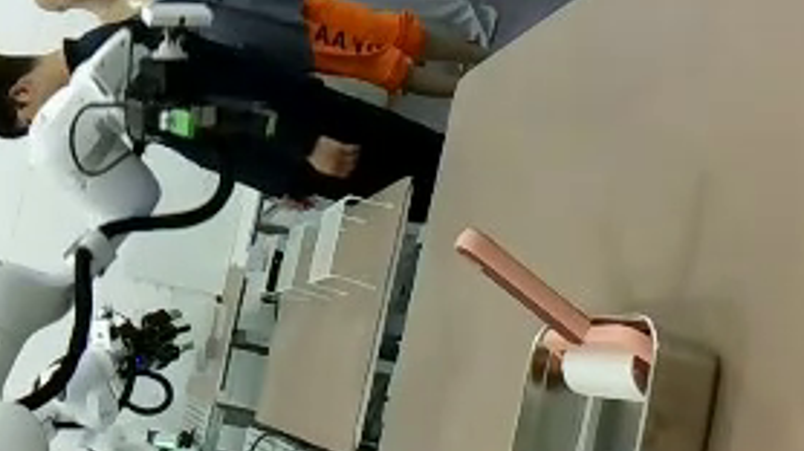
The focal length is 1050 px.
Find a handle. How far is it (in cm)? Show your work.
Position in the image: (501, 267)
Opposite edges: (460, 233), (585, 336)
Apparent span = √((585 - 460)² + (336 - 233)²) = 162 px
Actual span ≈ 10.8 cm
Depth = focal length · actual span / apparent span = 1050 · 10.8 / 162 = 70.0 cm
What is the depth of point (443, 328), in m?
1.15
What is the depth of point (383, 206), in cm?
218.8
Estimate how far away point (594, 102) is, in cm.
91.7
